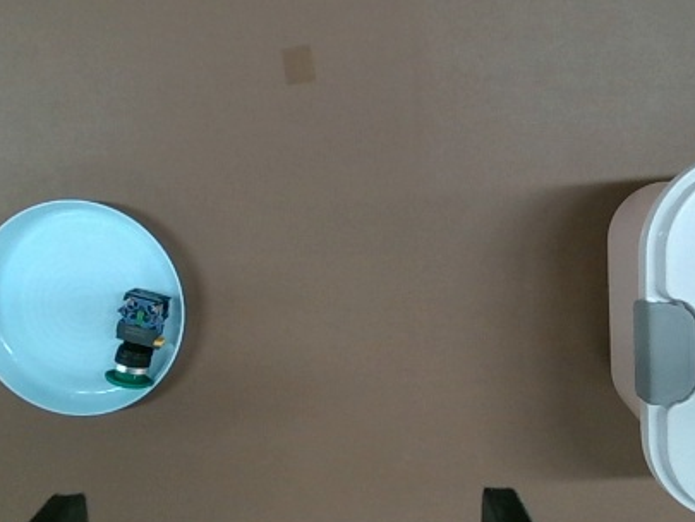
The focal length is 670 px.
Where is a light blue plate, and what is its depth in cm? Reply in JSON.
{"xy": [54, 273], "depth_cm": 57.2}
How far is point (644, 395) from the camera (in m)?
0.416
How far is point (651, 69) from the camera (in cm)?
53.3
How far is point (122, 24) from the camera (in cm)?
54.5
